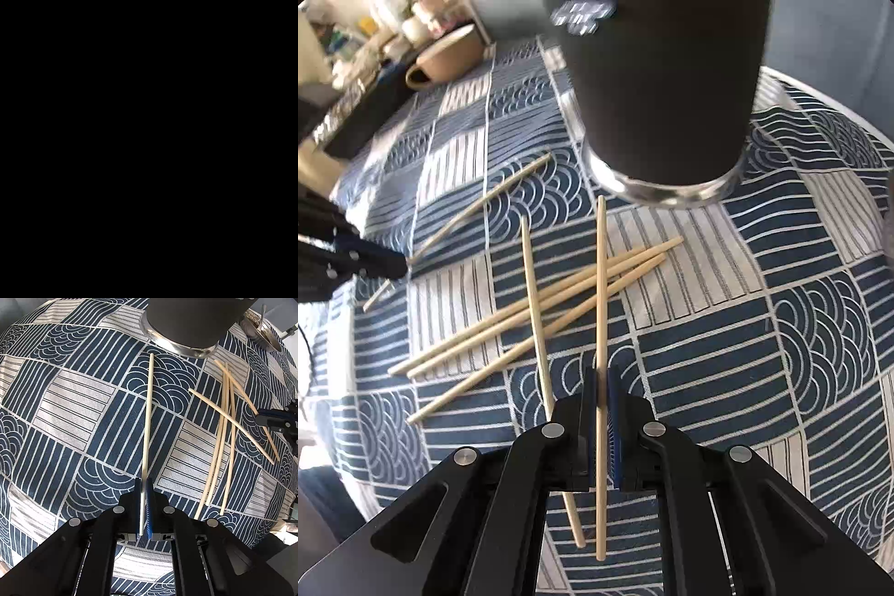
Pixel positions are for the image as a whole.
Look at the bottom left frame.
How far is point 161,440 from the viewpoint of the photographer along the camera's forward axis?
0.14 metres

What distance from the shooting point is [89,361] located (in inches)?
4.82

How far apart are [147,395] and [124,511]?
0.11 m

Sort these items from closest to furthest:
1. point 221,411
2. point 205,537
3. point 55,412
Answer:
point 205,537, point 55,412, point 221,411

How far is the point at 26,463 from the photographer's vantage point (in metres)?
0.11

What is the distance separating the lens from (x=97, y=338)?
0.12m

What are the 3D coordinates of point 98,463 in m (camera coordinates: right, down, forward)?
(-0.047, 0.016, 0.127)

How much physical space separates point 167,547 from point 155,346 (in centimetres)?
23.4

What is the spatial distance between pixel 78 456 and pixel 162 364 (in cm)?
13.2

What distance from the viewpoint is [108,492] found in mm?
129

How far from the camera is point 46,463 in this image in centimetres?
11.4

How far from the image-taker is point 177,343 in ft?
0.43

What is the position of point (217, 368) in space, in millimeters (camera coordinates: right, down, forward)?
(89, -102, 146)

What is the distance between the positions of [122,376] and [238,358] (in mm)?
183

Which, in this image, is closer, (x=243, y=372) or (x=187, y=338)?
(x=187, y=338)

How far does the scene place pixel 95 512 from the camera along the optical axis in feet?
0.41

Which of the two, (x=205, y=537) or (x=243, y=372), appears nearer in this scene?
(x=205, y=537)
